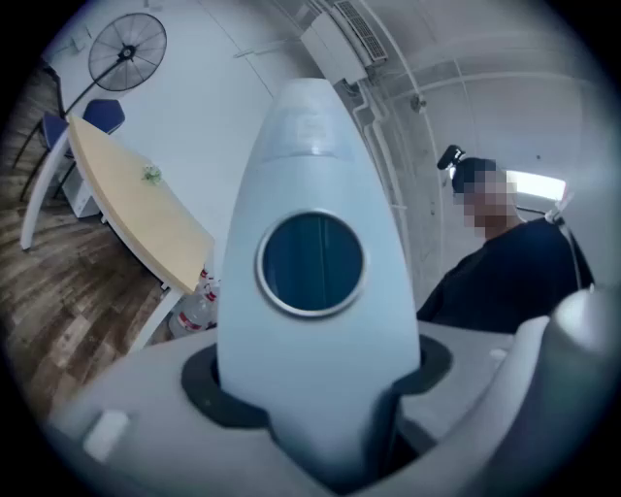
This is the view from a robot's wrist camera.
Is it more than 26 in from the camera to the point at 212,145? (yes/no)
Yes.
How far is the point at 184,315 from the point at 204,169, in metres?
1.482 m.
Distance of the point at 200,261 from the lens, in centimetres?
88.4 cm.
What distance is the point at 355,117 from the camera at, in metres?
1.867 m.
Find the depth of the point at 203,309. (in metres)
1.207 m.
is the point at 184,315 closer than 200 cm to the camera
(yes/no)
Yes.
